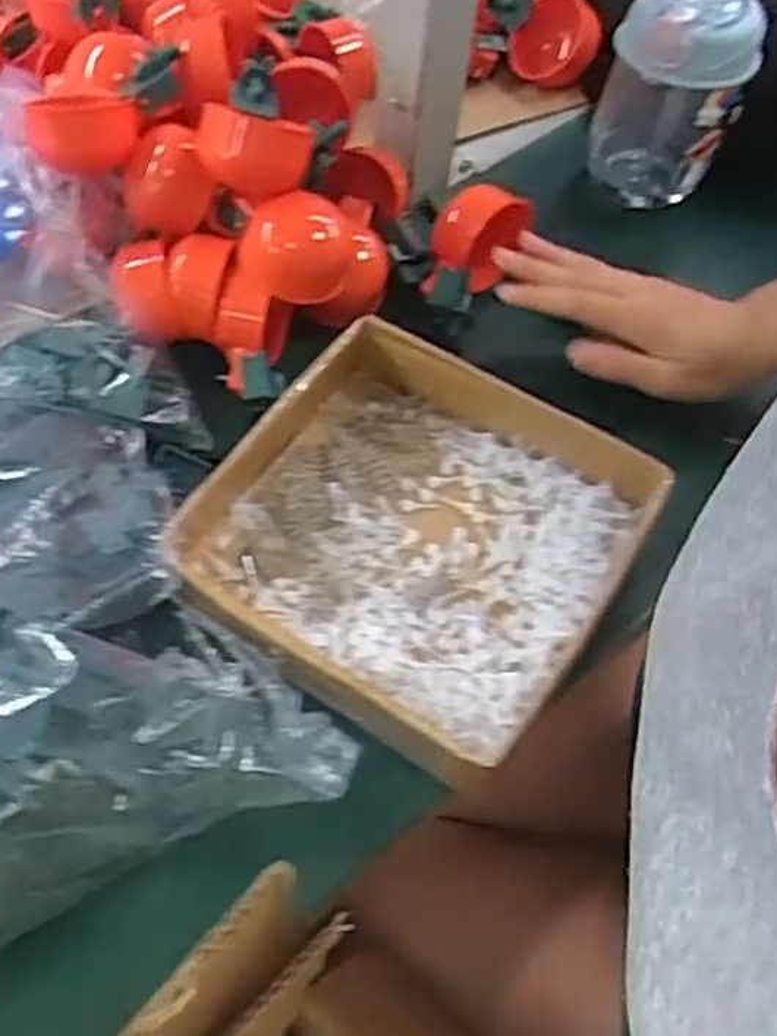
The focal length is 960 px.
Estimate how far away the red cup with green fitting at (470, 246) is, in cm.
58.6
